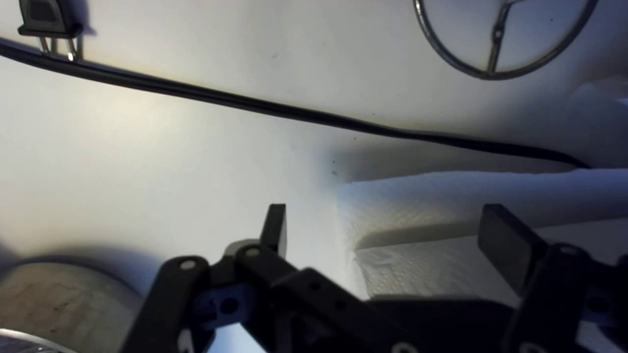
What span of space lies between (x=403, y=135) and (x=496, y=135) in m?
0.07

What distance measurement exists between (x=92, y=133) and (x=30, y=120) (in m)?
0.03

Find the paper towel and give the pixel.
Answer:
[407, 198]

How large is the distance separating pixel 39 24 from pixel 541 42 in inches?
11.27

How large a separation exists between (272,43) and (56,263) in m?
0.19

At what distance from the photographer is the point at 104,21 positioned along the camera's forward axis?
0.20 metres

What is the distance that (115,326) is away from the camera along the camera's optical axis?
200mm

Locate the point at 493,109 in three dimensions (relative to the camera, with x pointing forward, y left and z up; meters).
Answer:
(0.241, -0.119, 0.046)

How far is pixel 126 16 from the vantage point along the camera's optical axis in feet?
0.64

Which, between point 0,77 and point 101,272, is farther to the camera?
point 101,272

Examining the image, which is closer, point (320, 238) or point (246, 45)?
point (246, 45)

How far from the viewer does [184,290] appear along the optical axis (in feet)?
0.32

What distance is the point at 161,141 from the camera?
0.718 ft

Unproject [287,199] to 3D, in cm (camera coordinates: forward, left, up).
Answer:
(24.1, 1.9, -1.4)

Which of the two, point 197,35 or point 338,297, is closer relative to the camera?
point 338,297

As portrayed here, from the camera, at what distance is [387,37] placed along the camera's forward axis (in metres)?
0.22

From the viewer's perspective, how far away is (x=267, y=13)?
0.670ft

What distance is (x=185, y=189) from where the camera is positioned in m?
0.23
